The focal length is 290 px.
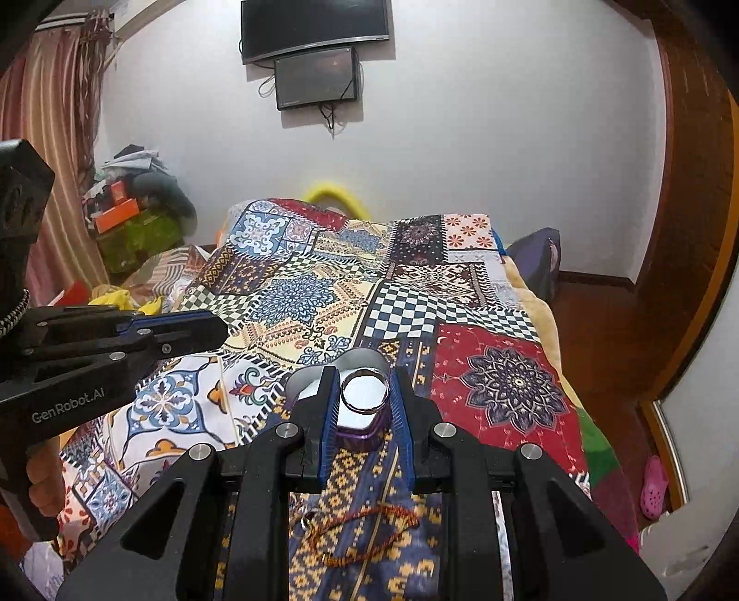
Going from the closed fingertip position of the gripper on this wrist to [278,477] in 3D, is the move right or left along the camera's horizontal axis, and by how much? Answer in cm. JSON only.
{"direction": "left", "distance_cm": 2.2}

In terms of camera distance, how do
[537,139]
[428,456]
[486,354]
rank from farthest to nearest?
[537,139] > [486,354] > [428,456]

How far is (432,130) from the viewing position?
3.719ft

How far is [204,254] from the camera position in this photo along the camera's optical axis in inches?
37.35

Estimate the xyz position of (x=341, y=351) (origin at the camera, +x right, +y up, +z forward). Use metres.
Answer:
(-0.023, -0.053, 0.331)

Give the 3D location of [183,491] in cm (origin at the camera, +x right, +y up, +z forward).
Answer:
(-4.5, -4.8, 5.1)

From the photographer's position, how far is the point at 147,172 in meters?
1.208

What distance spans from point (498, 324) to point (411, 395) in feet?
1.124

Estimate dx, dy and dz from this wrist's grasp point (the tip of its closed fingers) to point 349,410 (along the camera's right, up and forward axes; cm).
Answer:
(-1.0, -5.3, 10.3)

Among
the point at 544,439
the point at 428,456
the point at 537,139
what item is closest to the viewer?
the point at 428,456

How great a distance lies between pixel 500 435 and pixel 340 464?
0.446 ft

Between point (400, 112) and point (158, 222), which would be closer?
point (400, 112)

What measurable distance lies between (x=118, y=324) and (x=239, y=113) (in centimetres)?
155.8

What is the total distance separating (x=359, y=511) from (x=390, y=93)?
1.450 m

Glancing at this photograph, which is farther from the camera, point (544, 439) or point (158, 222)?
point (158, 222)

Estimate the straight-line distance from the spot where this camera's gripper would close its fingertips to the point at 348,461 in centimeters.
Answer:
12.1

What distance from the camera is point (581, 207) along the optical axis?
118.2 cm

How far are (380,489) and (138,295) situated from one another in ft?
3.605

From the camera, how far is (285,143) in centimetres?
126.0

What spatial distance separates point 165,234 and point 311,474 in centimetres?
186.0

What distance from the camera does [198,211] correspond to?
1524mm

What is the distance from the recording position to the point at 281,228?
25.81 inches

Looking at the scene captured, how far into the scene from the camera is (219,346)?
13.9 cm

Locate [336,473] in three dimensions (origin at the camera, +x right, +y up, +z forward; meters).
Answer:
(-0.019, -0.134, 0.200)

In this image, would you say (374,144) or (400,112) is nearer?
(400,112)

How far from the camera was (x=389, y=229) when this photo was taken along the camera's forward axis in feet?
2.628

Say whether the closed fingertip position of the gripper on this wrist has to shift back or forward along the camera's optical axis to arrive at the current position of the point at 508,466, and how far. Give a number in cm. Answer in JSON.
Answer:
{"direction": "back", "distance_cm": 6.6}
